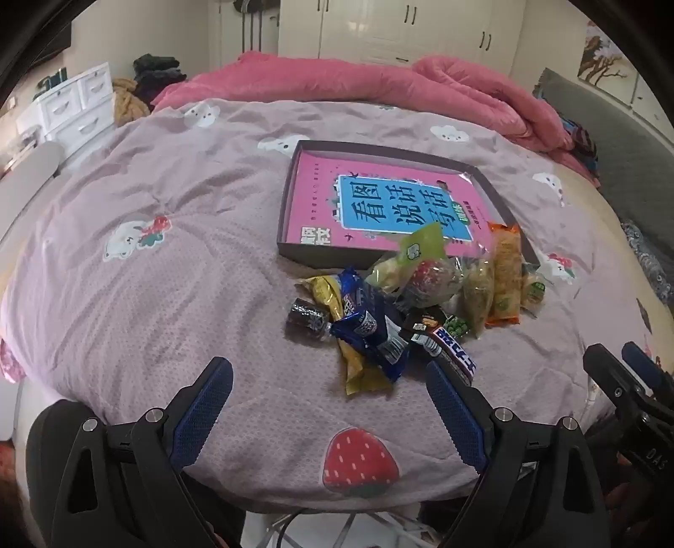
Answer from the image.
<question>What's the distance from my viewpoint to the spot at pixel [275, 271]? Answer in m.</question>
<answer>0.220</answer>
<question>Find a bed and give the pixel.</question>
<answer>[147, 295]</answer>
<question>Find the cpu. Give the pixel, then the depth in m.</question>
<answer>Not in view.</answer>
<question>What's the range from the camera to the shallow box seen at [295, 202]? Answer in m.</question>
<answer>0.293</answer>
